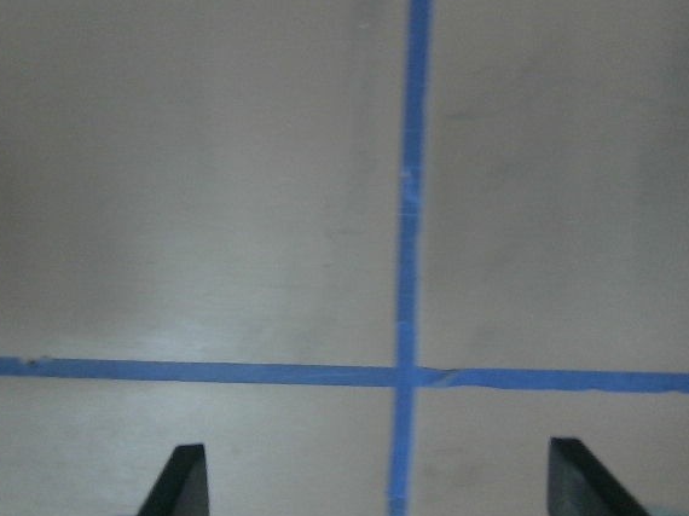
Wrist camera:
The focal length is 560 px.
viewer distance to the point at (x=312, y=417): 27.5 cm
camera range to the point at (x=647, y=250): 25.2 cm
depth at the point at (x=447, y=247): 25.7 cm
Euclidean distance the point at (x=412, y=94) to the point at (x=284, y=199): 7.4 cm
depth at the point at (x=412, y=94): 24.7 cm
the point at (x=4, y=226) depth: 26.8 cm
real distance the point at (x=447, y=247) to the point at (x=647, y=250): 8.7 cm
